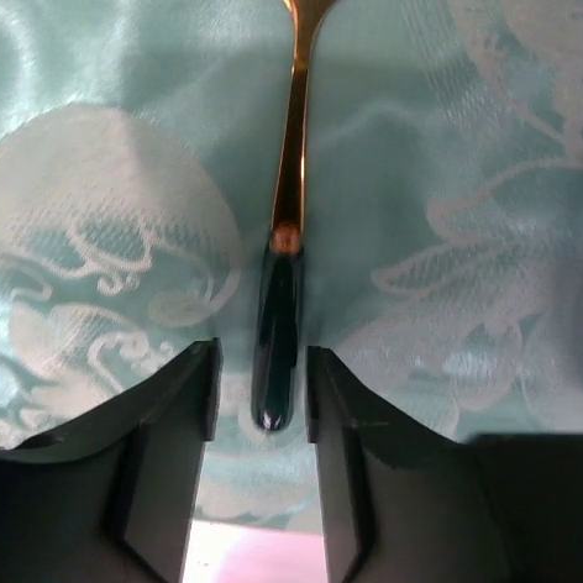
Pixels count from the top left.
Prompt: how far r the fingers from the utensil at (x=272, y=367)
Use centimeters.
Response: 0.6 centimeters

